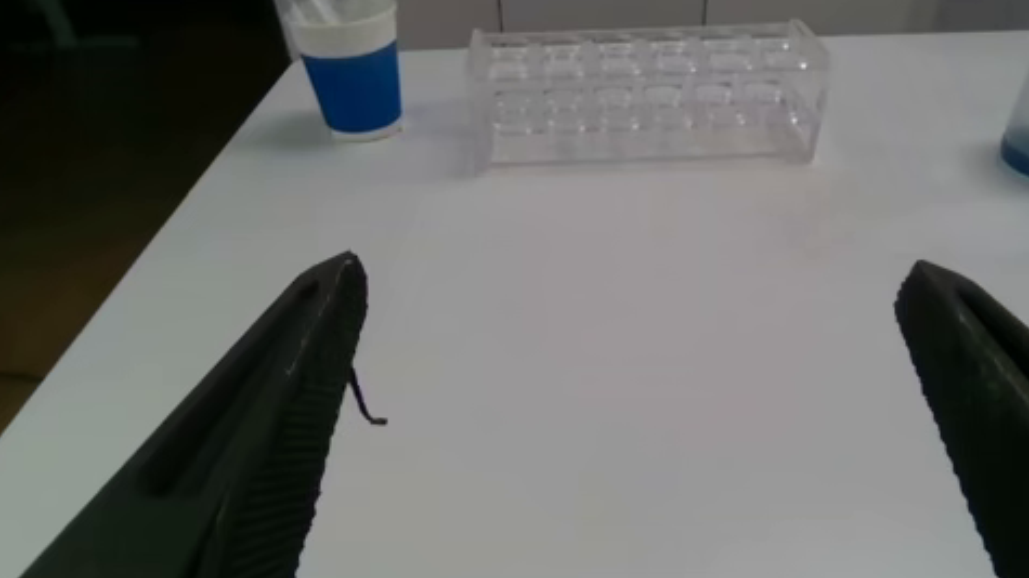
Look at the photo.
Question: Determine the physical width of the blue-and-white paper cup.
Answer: Approximately 6.4 centimeters

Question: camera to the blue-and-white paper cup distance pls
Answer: Approximately 48.3 centimeters

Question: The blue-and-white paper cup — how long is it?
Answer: Approximately 10.3 centimeters

